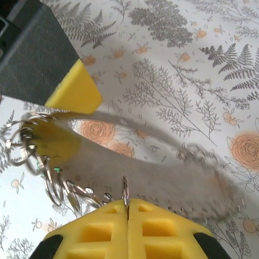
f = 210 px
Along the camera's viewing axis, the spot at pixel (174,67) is 29.2cm out.
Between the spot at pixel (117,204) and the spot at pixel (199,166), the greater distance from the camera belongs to the spot at pixel (199,166).
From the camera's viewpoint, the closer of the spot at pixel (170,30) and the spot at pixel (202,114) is the spot at pixel (202,114).
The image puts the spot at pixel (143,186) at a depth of 20.4cm.
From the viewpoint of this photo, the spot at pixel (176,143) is 23.6cm away.
